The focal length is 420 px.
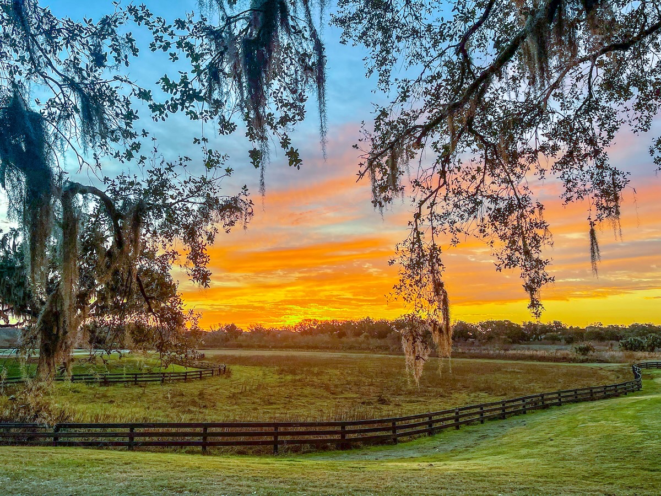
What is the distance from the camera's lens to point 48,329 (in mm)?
6789

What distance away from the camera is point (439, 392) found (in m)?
28.8

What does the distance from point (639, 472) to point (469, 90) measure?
32.3 feet

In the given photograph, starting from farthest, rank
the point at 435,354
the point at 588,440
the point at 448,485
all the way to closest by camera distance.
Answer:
1. the point at 435,354
2. the point at 588,440
3. the point at 448,485

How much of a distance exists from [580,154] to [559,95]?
1.32 m

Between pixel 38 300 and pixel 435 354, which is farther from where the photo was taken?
pixel 435 354

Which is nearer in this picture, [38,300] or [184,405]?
[38,300]

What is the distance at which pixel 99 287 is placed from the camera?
737 centimetres

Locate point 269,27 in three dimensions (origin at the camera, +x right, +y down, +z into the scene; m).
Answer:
(-0.69, -2.50, 4.70)

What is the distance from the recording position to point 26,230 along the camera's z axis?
507cm

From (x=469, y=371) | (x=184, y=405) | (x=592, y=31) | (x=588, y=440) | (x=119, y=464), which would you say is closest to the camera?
(x=592, y=31)

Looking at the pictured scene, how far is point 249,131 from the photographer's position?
558 cm

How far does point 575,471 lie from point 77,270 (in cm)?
1181

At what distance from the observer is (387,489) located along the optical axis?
8656 millimetres

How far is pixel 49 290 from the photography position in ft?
23.0

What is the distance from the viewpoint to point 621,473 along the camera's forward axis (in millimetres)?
9703

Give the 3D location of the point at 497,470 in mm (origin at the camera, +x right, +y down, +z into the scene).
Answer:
(4252, 5667, 10570)

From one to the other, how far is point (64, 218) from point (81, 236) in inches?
32.5

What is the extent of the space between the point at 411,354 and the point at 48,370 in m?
6.05

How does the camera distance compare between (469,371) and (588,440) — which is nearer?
(588,440)

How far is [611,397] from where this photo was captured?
24.8m

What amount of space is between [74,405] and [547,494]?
75.5ft

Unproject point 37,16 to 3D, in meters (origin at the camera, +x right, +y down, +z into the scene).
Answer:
(-3.92, -3.10, 5.55)
